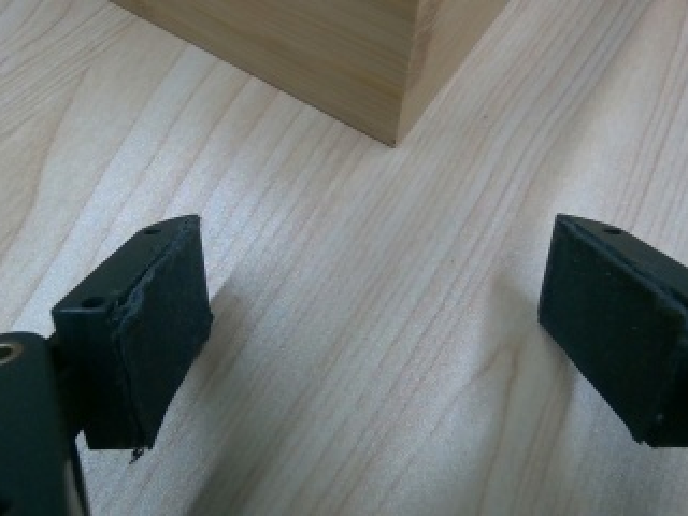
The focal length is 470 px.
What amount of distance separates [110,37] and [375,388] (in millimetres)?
127

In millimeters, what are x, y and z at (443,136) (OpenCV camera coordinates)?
(26, -32, 123)

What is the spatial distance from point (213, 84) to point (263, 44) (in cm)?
2.1

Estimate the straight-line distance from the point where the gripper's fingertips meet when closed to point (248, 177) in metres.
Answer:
0.040

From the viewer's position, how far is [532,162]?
0.394 feet

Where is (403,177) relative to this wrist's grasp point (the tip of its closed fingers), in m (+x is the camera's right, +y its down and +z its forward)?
(0.005, -0.022, 0.006)

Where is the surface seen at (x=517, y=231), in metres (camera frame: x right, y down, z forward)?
(0.041, -0.006, 0.111)

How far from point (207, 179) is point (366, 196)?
0.131ft

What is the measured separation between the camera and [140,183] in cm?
11.6

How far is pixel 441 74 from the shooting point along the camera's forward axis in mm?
123

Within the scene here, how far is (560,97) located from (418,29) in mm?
60

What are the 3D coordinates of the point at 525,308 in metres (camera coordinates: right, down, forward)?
(0.040, 0.011, 0.103)

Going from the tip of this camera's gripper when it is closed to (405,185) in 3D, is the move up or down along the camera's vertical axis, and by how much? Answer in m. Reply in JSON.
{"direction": "up", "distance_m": 0.020}

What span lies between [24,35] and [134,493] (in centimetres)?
13.5

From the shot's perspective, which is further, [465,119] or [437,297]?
[465,119]

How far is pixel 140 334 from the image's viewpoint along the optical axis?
67 millimetres

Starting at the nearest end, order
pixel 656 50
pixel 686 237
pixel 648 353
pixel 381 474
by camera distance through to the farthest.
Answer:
pixel 648 353 < pixel 381 474 < pixel 686 237 < pixel 656 50

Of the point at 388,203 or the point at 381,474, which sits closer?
the point at 381,474

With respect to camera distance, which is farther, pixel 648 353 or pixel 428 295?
pixel 428 295

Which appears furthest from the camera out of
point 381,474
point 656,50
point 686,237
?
point 656,50

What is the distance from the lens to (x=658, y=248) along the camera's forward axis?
0.361 ft

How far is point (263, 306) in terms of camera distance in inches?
4.05

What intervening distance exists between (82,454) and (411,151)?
0.099 m

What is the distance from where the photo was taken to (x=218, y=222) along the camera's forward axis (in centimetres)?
11.2

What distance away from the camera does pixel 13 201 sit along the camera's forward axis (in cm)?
11.4

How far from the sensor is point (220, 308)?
103 millimetres

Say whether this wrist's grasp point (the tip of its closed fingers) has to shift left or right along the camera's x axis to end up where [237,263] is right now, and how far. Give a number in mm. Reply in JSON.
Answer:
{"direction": "left", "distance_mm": 34}
